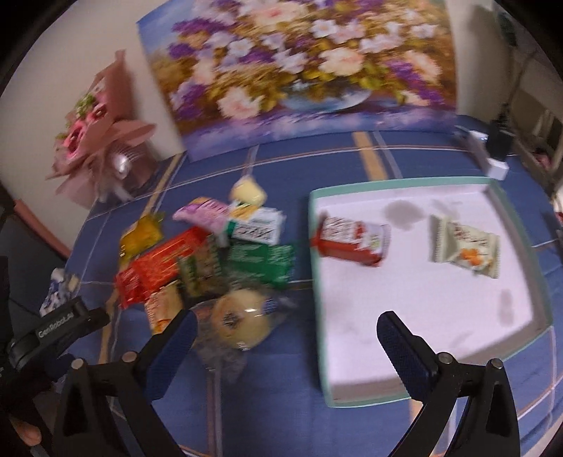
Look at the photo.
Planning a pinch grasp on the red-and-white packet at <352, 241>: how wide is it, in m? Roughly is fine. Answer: 0.04 metres
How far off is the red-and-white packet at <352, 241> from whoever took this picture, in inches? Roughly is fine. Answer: 8 inches
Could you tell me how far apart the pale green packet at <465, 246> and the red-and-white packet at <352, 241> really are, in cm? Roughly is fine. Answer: 13 centimetres
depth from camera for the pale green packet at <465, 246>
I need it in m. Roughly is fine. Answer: 0.17 metres
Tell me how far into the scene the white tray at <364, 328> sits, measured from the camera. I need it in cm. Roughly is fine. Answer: 19 centimetres
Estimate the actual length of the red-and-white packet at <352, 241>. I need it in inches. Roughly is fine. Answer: 3 inches
